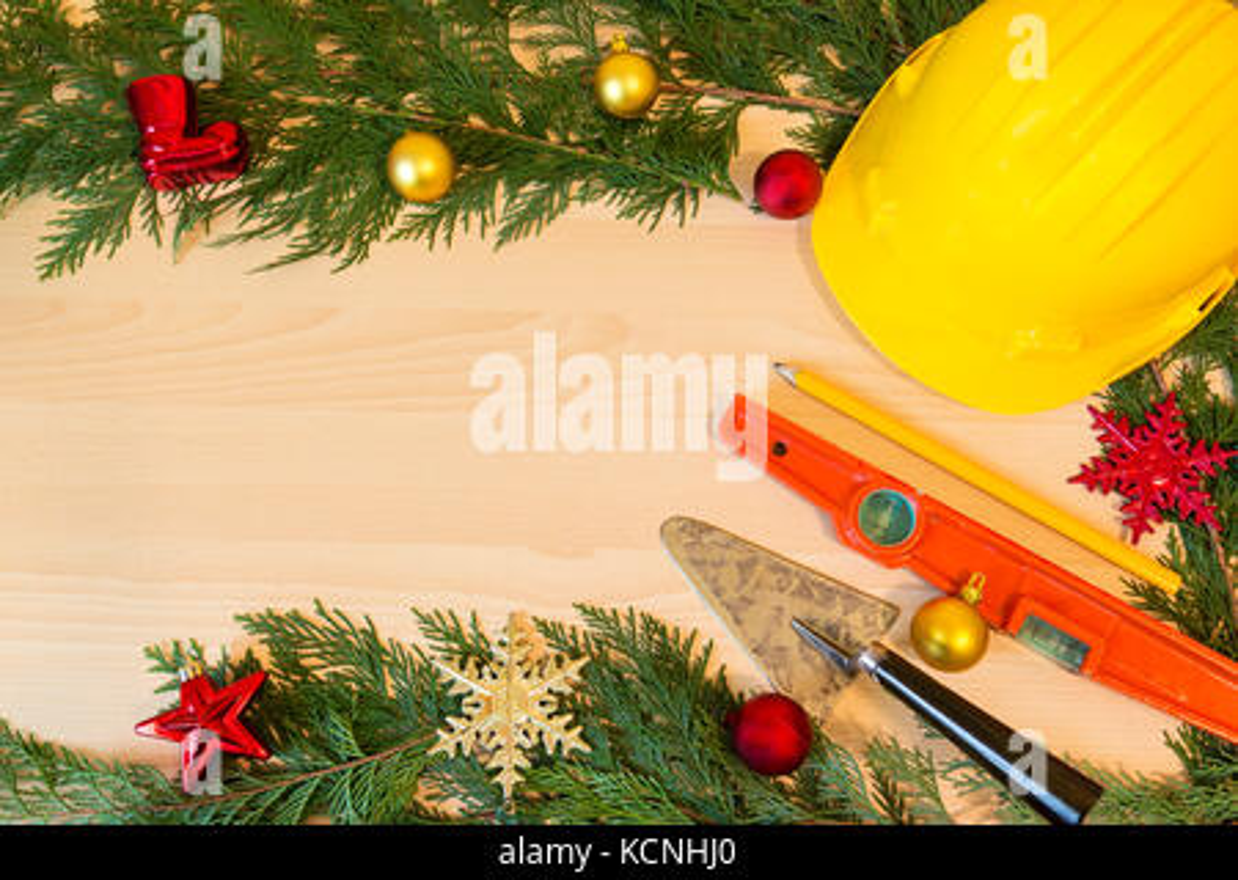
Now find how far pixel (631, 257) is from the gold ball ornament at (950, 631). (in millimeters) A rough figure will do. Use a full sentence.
The gold ball ornament at (950, 631) and pixel (631, 257) sit about 200 millimeters from each other.
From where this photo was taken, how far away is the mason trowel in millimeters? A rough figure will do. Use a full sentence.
Measured from the camera, the mason trowel is 463 millimeters away.
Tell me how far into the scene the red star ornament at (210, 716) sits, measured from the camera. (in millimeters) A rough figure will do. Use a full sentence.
The red star ornament at (210, 716) has a depth from the camera of 448 millimeters.
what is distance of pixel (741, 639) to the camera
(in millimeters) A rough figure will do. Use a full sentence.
The z-distance from the camera to pixel (741, 639) is 468 millimeters.
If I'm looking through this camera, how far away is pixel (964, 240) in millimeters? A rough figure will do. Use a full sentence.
The camera sees pixel (964, 240) at a depth of 432 millimeters.
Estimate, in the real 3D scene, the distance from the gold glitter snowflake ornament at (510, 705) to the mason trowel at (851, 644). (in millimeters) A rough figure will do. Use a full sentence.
The distance separating the gold glitter snowflake ornament at (510, 705) and the mason trowel at (851, 644) is roughly 138 millimeters.
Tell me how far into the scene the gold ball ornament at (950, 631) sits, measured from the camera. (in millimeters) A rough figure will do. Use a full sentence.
The distance from the camera to the gold ball ornament at (950, 631) is 442 millimeters.
